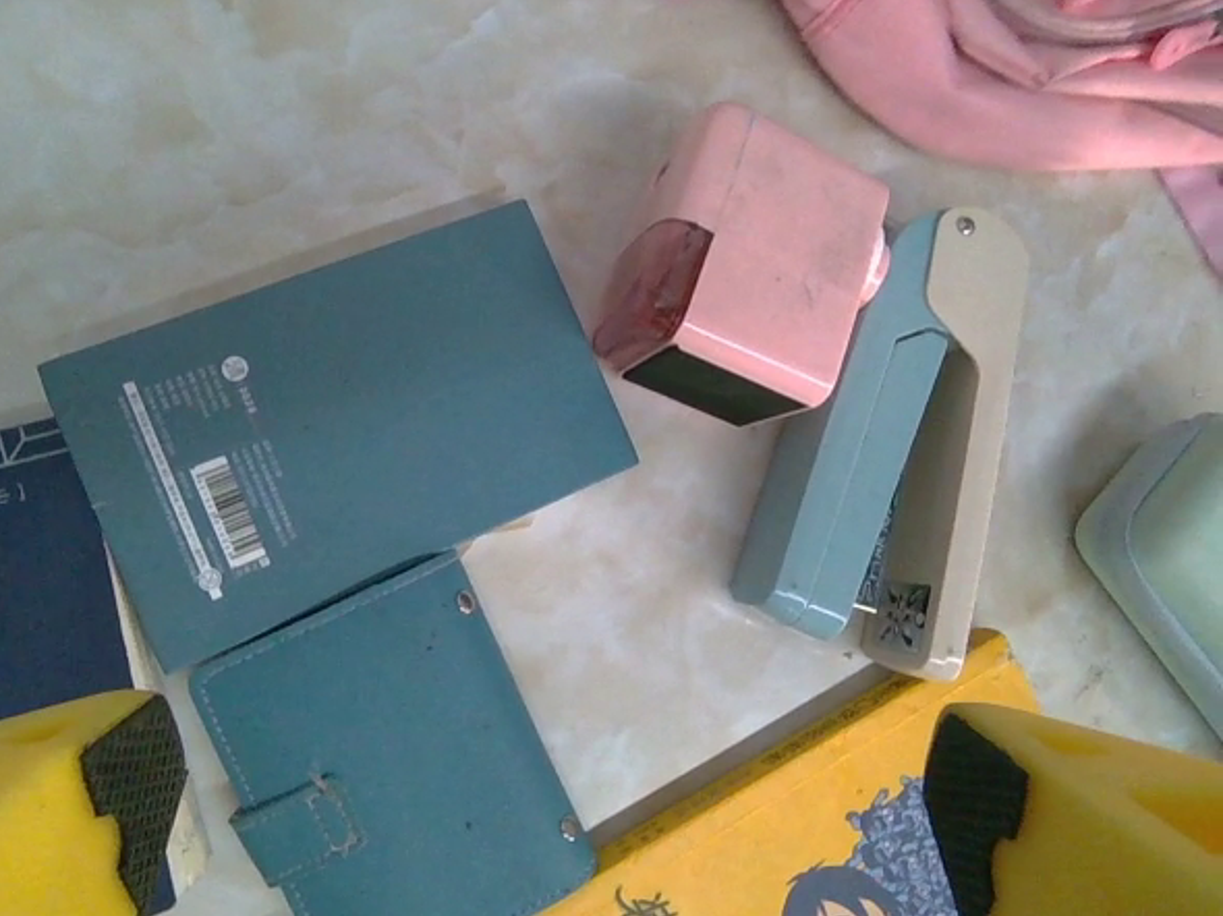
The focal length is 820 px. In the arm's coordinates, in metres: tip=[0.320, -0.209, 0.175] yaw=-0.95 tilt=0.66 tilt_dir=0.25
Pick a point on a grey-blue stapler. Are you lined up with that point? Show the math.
Grey-blue stapler: at (892, 477)
Where the gripper would land, going straight down: (412, 638)
Offset right in the image ≈ 0.143 m
Offset up in the image ≈ 0.047 m
Image right, in the arm's axes = (cos(yaw), sin(yaw)) = (cos(-0.95), sin(-0.95)) = (0.582, -0.813)
Image up, in the arm's axes = (-sin(yaw), cos(yaw)) = (0.813, 0.582)
Move = offset right × image right + offset up × image up = 0.143 × (0.582, -0.813) + 0.047 × (0.813, 0.582) = (0.121, -0.089) m
New position = tip + move = (0.320, -0.209) + (0.121, -0.089) = (0.441, -0.298) m
Length of the move = √(0.121² + (-0.089)²) = 0.150 m
Lined up (within 0.02 m)? 0.150 ≥ 0.02, so no
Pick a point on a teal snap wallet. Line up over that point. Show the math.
Teal snap wallet: at (394, 757)
Where the gripper would land, going straight down: (412, 638)
Offset right in the image ≈ -0.004 m
Offset up in the image ≈ -0.033 m
Image right, in the arm's axes = (cos(yaw), sin(yaw)) = (cos(-0.95), sin(-0.95)) = (0.582, -0.813)
Image up, in the arm's axes = (-sin(yaw), cos(yaw)) = (0.813, 0.582)
Move = offset right × image right + offset up × image up = -0.004 × (0.582, -0.813) + (-0.033) × (0.813, 0.582) = (-0.029, -0.016) m
New position = tip + move = (0.320, -0.209) + (-0.029, -0.016) = (0.291, -0.225) m
Length of the move = √((-0.029)² + (-0.016)²) = 0.033 m
Lined up before moving (within 0.02 m)? 0.033 ≥ 0.02, so no
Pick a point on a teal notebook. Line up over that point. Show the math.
Teal notebook: at (332, 425)
Where the gripper would land, going straight down: (412, 638)
Offset right in the image ≈ -0.025 m
Offset up in the image ≈ 0.060 m
Image right, in the arm's axes = (cos(yaw), sin(yaw)) = (cos(-0.95), sin(-0.95)) = (0.582, -0.813)
Image up, in the arm's axes = (-sin(yaw), cos(yaw)) = (0.813, 0.582)
Move = offset right × image right + offset up × image up = -0.025 × (0.582, -0.813) + 0.060 × (0.813, 0.582) = (0.034, 0.055) m
New position = tip + move = (0.320, -0.209) + (0.034, 0.055) = (0.354, -0.154) m
Length of the move = √(0.034² + 0.055²) = 0.065 m
Lined up before moving (within 0.02 m)? 0.065 ≥ 0.02, so no
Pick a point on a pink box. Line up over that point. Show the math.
Pink box: at (747, 270)
Where the gripper would land, going straight down: (412, 638)
Offset right in the image ≈ 0.084 m
Offset up in the image ≈ 0.102 m
Image right, in the arm's axes = (cos(yaw), sin(yaw)) = (cos(-0.95), sin(-0.95)) = (0.582, -0.813)
Image up, in the arm's axes = (-sin(yaw), cos(yaw)) = (0.813, 0.582)
Move = offset right × image right + offset up × image up = 0.084 × (0.582, -0.813) + 0.102 × (0.813, 0.582) = (0.132, -0.009) m
New position = tip + move = (0.320, -0.209) + (0.132, -0.009) = (0.452, -0.218) m
Length of the move = √(0.132² + (-0.009)²) = 0.132 m
Lined up before moving (within 0.02 m)? 0.132 ≥ 0.02, so no
